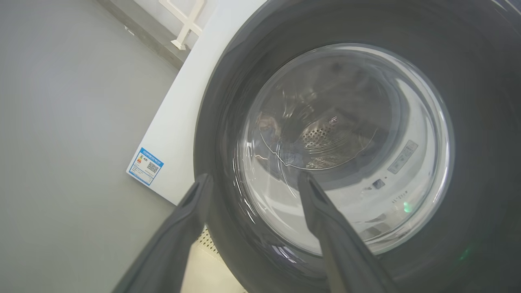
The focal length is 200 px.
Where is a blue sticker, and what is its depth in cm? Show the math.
Position in the image: (145, 168)
Endpoints: (135, 160), (156, 174)
Size in pixels = √((156 - 135)² + (174 - 160)²) = 25 px
Physical size ≈ 6.8 cm
Distance = focal length · physical size / size in pixels = 200 · 6.8 / 25 = 54.4 cm
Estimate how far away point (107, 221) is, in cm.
46.0
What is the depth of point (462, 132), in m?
0.330
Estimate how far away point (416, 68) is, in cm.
31.5
